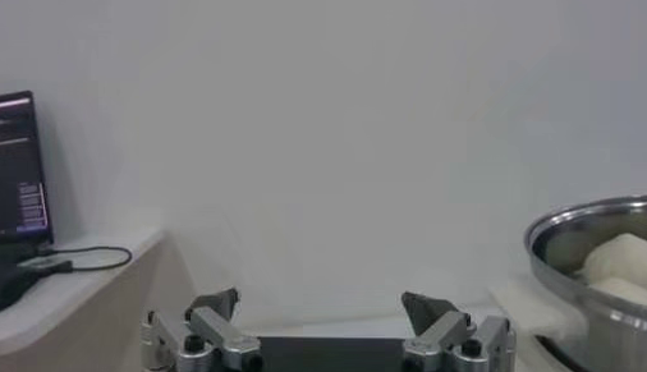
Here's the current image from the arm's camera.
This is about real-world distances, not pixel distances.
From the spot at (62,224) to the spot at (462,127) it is 69.7 centimeters.
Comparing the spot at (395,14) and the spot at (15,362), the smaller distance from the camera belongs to the spot at (395,14).
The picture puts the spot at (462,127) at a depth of 67.4 centimeters.
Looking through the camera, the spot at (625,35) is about 65.0 centimeters away.
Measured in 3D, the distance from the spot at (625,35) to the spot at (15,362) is 119.6 centimeters.
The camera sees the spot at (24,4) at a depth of 65.8 centimeters.
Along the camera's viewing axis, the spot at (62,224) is 71.3 centimeters out.
